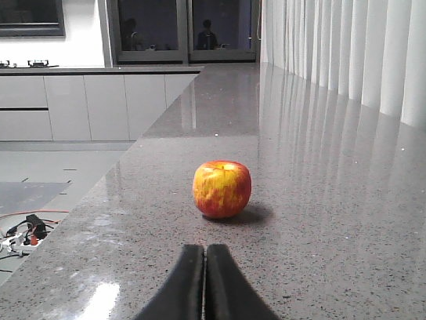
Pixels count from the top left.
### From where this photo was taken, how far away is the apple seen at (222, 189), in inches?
approximately 17.2 in

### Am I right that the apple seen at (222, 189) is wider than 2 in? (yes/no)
yes

